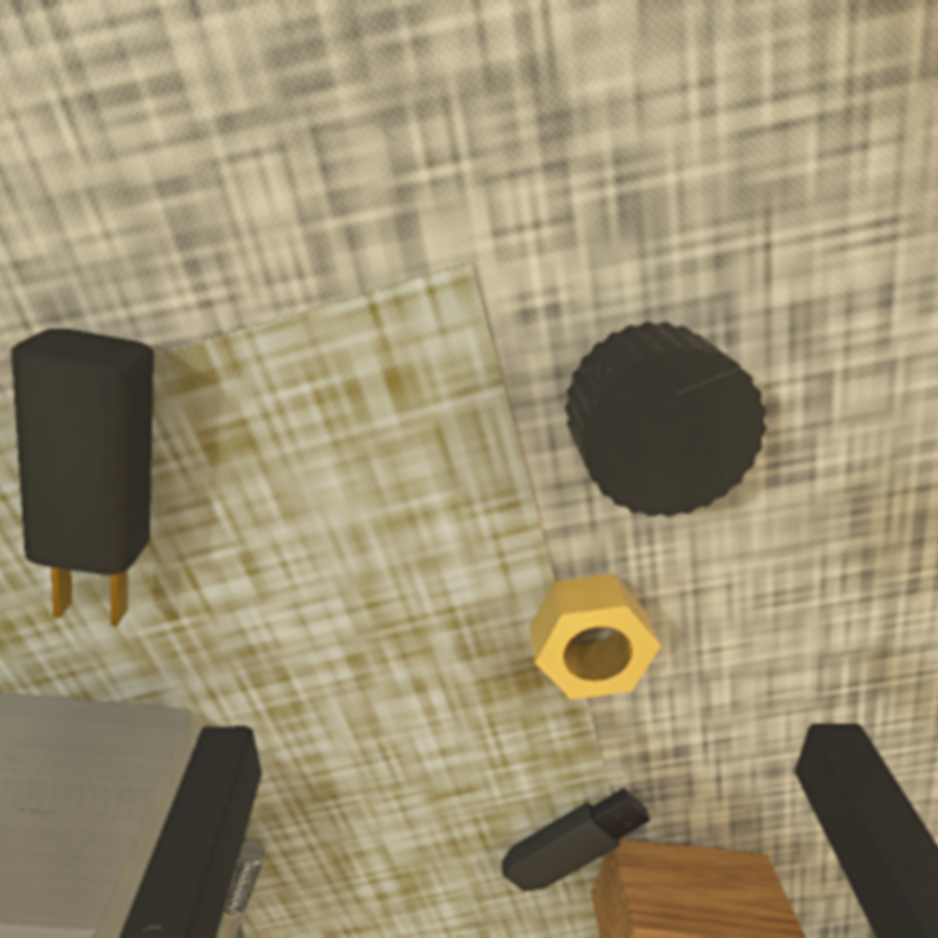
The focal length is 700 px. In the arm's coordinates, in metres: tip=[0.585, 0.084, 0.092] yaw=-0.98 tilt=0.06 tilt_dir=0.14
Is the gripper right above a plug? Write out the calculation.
Plug: pixel (85, 456)
Where the gripper would land: (494, 527)
Gap right in the picture ≈ -0.081 m
Gap up in the picture ≈ 0.029 m
Picture right, in the arm's axes = (cos(yaw), sin(yaw)) = (cos(-0.98), sin(-0.98)) = (0.557, -0.830)
Picture up, in the arm's axes = (-sin(yaw), cos(yaw)) = (0.830, 0.557)
Move = gap right * picture right + gap up * picture up = -0.081 * (0.557, -0.830) + 0.029 * (0.830, 0.557) = (-0.021, 0.083) m
New position = tip + move = (0.585, 0.084) + (-0.021, 0.083) = (0.564, 0.167) m
Length of the move = sqrt((-0.021)^2 + 0.083^2) = 0.086 m
Lined up (within 0.02 m)? 0.086 >= 0.02, so no
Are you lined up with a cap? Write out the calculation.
Cap: pixel (663, 419)
Where the gripper would land: (494, 527)
Gap right in the picture ≈ 0.031 m
Gap up in the picture ≈ 0.033 m
Picture right, in the arm's axes = (cos(yaw), sin(yaw)) = (cos(-0.98), sin(-0.98)) = (0.557, -0.830)
Picture up, in the arm's axes = (-sin(yaw), cos(yaw)) = (0.830, 0.557)
Move = gap right * picture right + gap up * picture up = 0.031 * (0.557, -0.830) + 0.033 * (0.830, 0.557) = (0.045, -0.007) m
New position = tip + move = (0.585, 0.084) + (0.045, -0.007) = (0.630, 0.077) m
Length of the move = sqrt(0.045^2 + (-0.007)^2) = 0.046 m
Lined up (within 0.02 m)? 0.046 >= 0.02, so no
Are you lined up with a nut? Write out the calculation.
Nut: pixel (600, 657)
Where the gripper would land: (494, 527)
Gap right in the picture ≈ 0.027 m
Gap up in the picture ≈ -0.035 m
Picture right, in the arm's axes = (cos(yaw), sin(yaw)) = (cos(-0.98), sin(-0.98)) = (0.557, -0.830)
Picture up, in the arm's axes = (-sin(yaw), cos(yaw)) = (0.830, 0.557)
Move = gap right * picture right + gap up * picture up = 0.027 * (0.557, -0.830) + (-0.035) * (0.830, 0.557) = (-0.014, -0.042) m
New position = tip + move = (0.585, 0.084) + (-0.014, -0.042) = (0.571, 0.042) m
Length of the move = sqrt((-0.014)^2 + (-0.042)^2) = 0.044 m
Lined up (within 0.02 m)? 0.044 >= 0.02, so no
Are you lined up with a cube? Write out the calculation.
Cube: pixel (10, 821)
Where the gripper would land: (494, 527)
Gap right in the picture ≈ -0.107 m
Gap up in the picture ≈ -0.051 m
Picture right, in the arm's axes = (cos(yaw), sin(yaw)) = (cos(-0.98), sin(-0.98)) = (0.557, -0.830)
Picture up, in the arm's axes = (-sin(yaw), cos(yaw)) = (0.830, 0.557)
Move = gap right * picture right + gap up * picture up = -0.107 * (0.557, -0.830) + (-0.051) * (0.830, 0.557) = (-0.102, 0.060) m
New position = tip + move = (0.585, 0.084) + (-0.102, 0.060) = (0.483, 0.144) m
Length of the move = sqrt((-0.102)^2 + 0.060^2) = 0.118 m
Lined up (within 0.02 m)? 0.118 >= 0.02, so no
